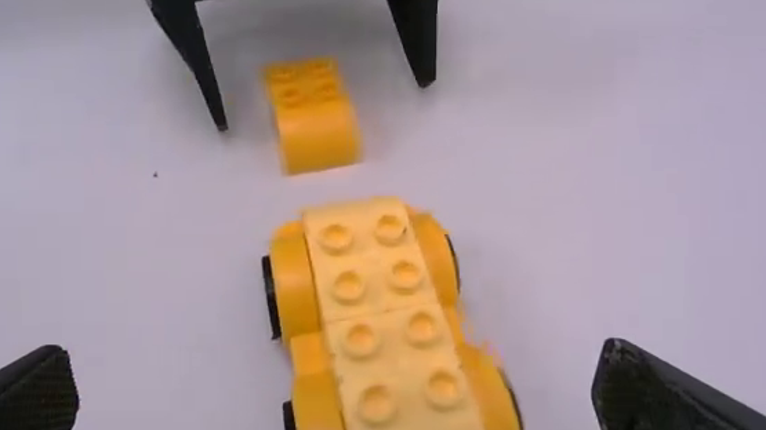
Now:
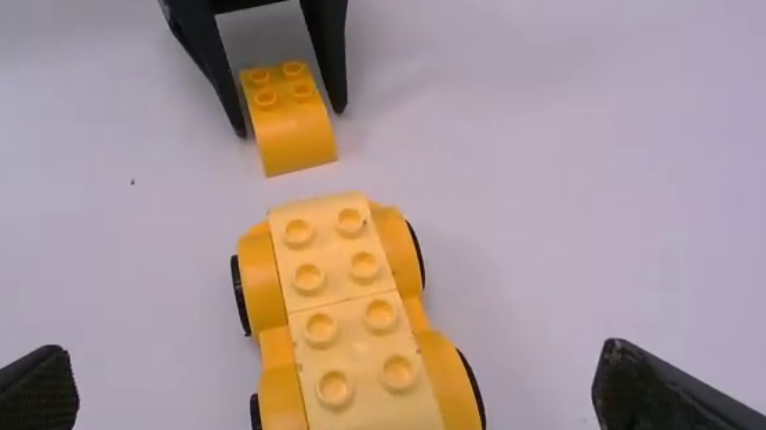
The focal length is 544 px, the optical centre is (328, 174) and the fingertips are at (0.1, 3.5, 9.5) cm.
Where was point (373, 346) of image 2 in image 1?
[416, 360]
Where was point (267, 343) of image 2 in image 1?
[299, 350]
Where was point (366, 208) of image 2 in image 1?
[405, 215]
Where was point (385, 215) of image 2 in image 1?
[422, 222]
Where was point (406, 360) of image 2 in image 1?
[450, 376]
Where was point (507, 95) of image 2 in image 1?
[534, 102]
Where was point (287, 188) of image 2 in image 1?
[313, 187]
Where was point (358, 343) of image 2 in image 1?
[400, 357]
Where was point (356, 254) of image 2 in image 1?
[397, 263]
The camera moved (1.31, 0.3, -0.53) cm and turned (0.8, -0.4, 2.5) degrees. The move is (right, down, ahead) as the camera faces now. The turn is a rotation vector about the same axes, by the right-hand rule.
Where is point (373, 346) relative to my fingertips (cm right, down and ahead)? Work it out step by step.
Same point in image 1: (416, 360)
Lens distortion: small
Corrected for the turn = (416, 360) rotated by (-0.8, 0.4, -2.5) degrees = (429, 365)
Shift in x = 429 - 373 = 56 px
Pixels from centre = 429 - 328 = 101 px
Depth = (focal length · move right - pixels from centre · move ahead) / shift = (544 · 1.31 - 101 · (-0.53)) / 56 = (712.64 - (-53.53)) / 56 = 766.17 / 56 = 13.7 cm
Right of the camera = (x - centre x) · depth / focal length = (373 - 328) · 13.7 / 544 = 1.1 cm
Down from the camera = (y - centre y) · depth / focal length = (346 - 174) · 13.7 / 544 = 4.3 cm
Offset = (right, down, depth) - fingertips = (1.1, 4.3, 13.7) - (0.1, 3.5, 9.5) = (1.0, 0.8, 4.2) cm
If I closed now, would that point be between the fingertips? no
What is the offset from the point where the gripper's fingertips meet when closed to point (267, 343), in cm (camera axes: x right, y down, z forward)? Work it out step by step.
Same point in image 1: (299, 350)
Lens distortion: small
Corrected for the turn = (299, 350) rotated by (-0.8, 0.4, -2.5) degrees = (311, 359)
Shift in x = 311 - 267 = 44 px
Pixels from centre = 311 - 328 = -17 px
Depth = (focal length · move right - pixels from centre · move ahead) / shift = (544 · 1.31 - (-17) · (-0.53)) / 44 = (712.64 - 9.01) / 44 = 703.63 / 44 = 16.0 cm
Right of the camera = (x - centre x) · depth / focal length = (267 - 328) · 16.0 / 544 = -1.8 cm
Down from the camera = (y - centre y) · depth / focal length = (343 - 174) · 16.0 / 544 = 5.0 cm
Offset = (right, down, depth) - fingertips = (-1.8, 5.0, 16.0) - (0.1, 3.5, 9.5) = (-1.9, 1.5, 6.5) cm
If I closed now, would that point be between the fingertips? no
